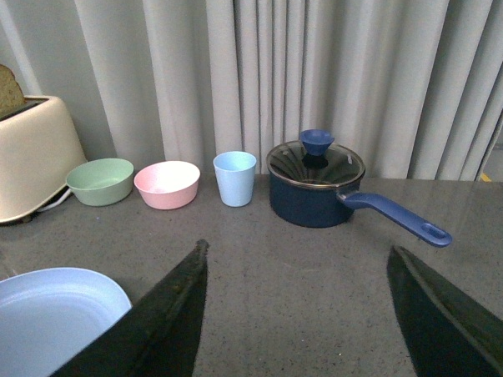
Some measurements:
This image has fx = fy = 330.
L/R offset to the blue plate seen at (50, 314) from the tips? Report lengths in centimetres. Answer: Close to 26 cm to the left.
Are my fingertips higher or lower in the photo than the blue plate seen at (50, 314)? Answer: The fingertips are higher in the photo.
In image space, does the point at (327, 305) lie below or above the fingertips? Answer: In the photo, the point at (327, 305) is below the fingertips.
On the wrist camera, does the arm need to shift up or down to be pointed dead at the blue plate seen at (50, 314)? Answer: I'd say down.
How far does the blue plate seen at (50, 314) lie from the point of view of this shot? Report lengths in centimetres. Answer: The camera is 38 cm from the blue plate seen at (50, 314).
